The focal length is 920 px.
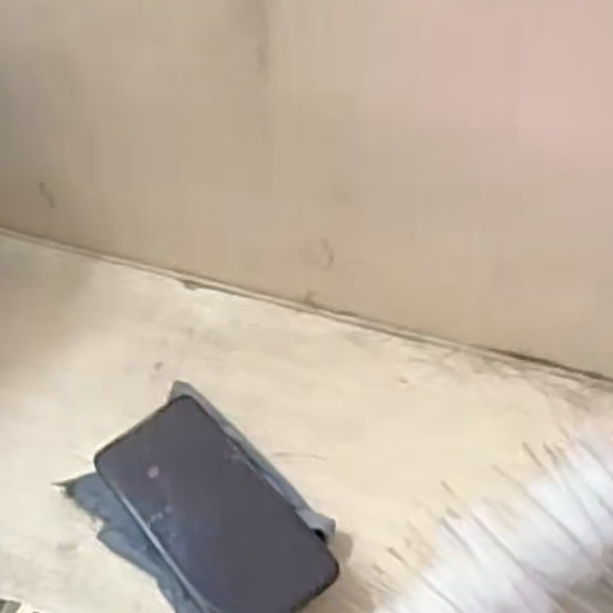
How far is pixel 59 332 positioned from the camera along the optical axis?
2.158 feet

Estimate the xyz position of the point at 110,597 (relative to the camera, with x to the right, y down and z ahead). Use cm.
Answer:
(-11.3, 16.9, 51.1)

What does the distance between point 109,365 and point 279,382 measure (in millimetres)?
121

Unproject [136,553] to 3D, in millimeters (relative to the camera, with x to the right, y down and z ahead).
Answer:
(-100, 146, 526)

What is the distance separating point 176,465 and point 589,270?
28.1 cm

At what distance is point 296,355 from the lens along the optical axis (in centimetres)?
64.3

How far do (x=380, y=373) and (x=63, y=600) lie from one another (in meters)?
0.259

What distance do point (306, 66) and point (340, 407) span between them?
21.6 centimetres

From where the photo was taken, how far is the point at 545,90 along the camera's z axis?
52.8 cm

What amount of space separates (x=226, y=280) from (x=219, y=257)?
1.8 centimetres

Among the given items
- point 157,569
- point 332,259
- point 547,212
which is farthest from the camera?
point 332,259

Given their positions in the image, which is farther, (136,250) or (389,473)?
(136,250)

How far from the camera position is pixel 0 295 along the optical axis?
0.688 metres

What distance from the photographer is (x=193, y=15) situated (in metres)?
0.554

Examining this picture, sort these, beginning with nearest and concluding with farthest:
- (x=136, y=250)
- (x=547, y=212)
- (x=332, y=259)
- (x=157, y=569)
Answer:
(x=157, y=569) < (x=547, y=212) < (x=332, y=259) < (x=136, y=250)

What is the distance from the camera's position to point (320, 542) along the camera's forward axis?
51.2cm

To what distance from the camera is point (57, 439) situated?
594mm

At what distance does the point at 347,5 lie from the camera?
520 millimetres

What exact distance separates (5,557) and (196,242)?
10.65 inches

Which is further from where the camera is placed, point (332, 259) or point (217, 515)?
point (332, 259)

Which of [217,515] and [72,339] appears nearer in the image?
[217,515]

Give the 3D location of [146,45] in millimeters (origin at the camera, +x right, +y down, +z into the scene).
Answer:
(-101, -162, 583)

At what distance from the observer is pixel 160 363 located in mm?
637
